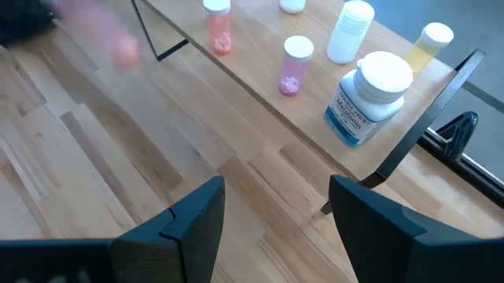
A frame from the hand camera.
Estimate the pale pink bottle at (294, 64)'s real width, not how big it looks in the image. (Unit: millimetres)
around 24 mm
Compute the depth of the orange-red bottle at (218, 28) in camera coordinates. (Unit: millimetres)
around 269 mm
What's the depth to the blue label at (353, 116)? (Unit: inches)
around 8.6 in
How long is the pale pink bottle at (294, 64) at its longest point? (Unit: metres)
around 0.063 m
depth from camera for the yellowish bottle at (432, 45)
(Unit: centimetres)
around 24.2 cm
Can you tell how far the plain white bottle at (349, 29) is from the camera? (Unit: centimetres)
around 25.8 cm
